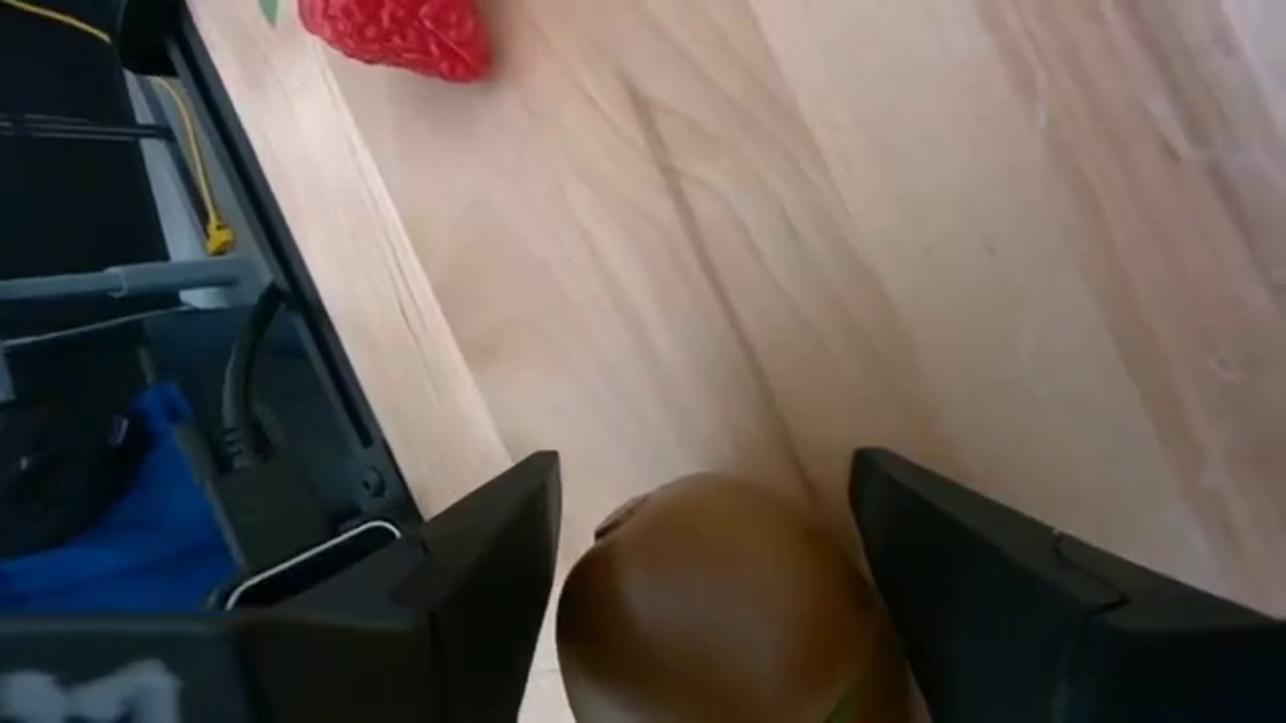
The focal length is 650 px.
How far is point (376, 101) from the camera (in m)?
0.149
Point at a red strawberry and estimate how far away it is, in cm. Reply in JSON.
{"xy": [422, 37], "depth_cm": 11.7}
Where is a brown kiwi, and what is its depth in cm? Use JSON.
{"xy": [726, 629], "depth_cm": 8.4}
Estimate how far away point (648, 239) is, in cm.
12.0
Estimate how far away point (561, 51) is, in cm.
12.0
